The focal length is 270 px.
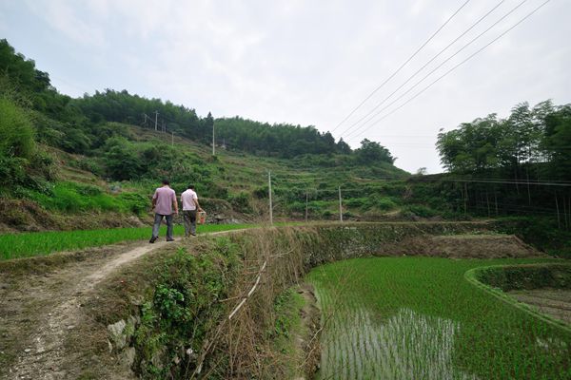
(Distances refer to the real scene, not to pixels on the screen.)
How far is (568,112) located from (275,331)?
124 ft

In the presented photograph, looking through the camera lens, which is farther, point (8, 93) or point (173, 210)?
point (8, 93)

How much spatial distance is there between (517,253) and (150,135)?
6012 centimetres

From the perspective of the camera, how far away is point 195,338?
4578 millimetres

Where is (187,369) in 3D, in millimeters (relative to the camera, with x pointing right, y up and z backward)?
(-1451, -2668, -4004)

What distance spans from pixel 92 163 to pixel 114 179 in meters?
3.78

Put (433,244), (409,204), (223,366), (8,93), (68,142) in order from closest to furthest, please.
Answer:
1. (223,366)
2. (8,93)
3. (433,244)
4. (68,142)
5. (409,204)

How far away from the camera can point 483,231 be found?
25094mm

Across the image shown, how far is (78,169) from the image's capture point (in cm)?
2183

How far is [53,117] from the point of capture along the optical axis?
30734 mm

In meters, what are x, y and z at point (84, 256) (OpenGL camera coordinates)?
(-4.11, -1.37, -5.50)

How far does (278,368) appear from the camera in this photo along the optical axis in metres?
4.54

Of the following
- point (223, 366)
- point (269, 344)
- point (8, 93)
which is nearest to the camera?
point (223, 366)

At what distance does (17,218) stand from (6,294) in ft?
23.1

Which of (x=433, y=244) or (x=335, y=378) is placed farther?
(x=433, y=244)

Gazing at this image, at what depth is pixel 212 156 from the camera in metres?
47.3

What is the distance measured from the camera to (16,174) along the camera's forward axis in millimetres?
9812

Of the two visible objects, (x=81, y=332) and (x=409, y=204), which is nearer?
(x=81, y=332)

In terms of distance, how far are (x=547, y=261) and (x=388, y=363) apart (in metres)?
18.7

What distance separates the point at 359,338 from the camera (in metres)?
6.52

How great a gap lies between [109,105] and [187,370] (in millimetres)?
71479

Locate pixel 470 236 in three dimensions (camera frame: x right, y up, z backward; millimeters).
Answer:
(15181, -3785, -22078)

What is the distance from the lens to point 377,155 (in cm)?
7169
